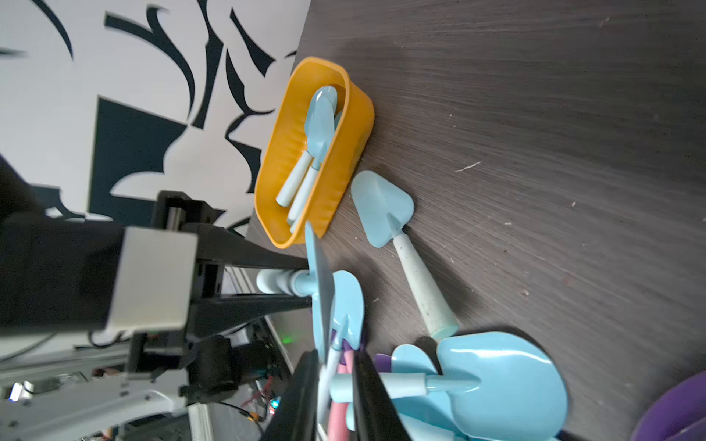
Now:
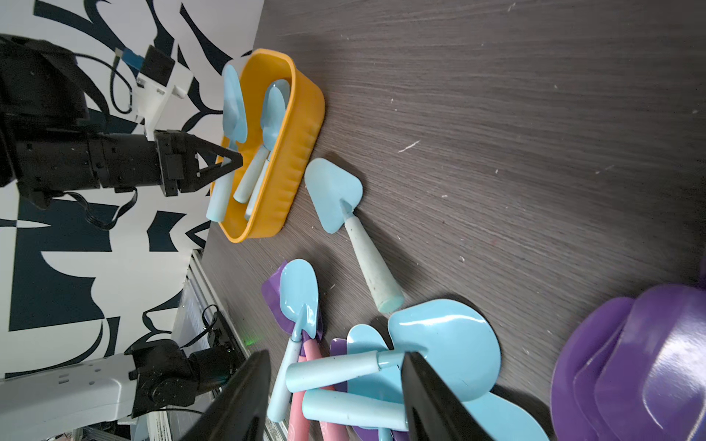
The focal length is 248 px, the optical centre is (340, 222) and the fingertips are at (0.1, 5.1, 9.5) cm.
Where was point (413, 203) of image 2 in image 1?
[471, 227]
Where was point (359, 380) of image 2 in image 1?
[404, 400]
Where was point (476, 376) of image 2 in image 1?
[536, 416]
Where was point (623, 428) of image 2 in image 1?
out of view
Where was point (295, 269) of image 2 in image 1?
[339, 280]
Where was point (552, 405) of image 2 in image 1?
out of view
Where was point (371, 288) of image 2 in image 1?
[424, 313]
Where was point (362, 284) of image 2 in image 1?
[409, 303]
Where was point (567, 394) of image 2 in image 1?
out of view
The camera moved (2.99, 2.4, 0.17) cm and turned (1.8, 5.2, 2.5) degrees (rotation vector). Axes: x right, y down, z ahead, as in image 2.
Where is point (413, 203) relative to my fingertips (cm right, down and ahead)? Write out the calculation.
Match in image 1: (471, 227)
Lens distortion: small
Without the rotation = (471, 227) rotated by (-1.8, -5.2, -2.5) degrees = (444, 229)
Disparity in x = 444 - 413 = 31 px
Pixels from centre = 444 - 340 = 104 px
Depth = (focal length × move right - pixels from centre × move ahead) / disparity = (248 × 2.99 - 104 × 0.17) / 31 = (741.52 - 17.68) / 31 = 723.84 / 31 = 23.3 cm
Right of the camera ≈ 7.0 cm
Down from the camera ≈ -1.6 cm
Offset = (right, down, depth) - fingertips = (7.0, -1.6, 23.3) - (0.1, 5.1, 9.5) = (6.9, -6.7, 13.8) cm
Between the fingers? no
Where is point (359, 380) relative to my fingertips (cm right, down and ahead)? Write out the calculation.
Match in image 1: (404, 400)
Lens distortion: small
Without the rotation = (404, 400) rotated by (-1.8, -5.2, -2.5) degrees = (389, 406)
Disparity in x = 389 - 359 = 30 px
Pixels from centre = 389 - 340 = 49 px
Depth = (focal length × move right - pixels from centre × move ahead) / disparity = (248 × 2.99 - 49 × 0.17) / 30 = (741.52 - 8.33) / 30 = 733.19 / 30 = 24.4 cm
Right of the camera ≈ 1.9 cm
Down from the camera ≈ 14.6 cm
Offset = (right, down, depth) - fingertips = (1.9, 14.6, 24.4) - (0.1, 5.1, 9.5) = (1.8, 9.5, 14.9) cm
Between the fingers? no
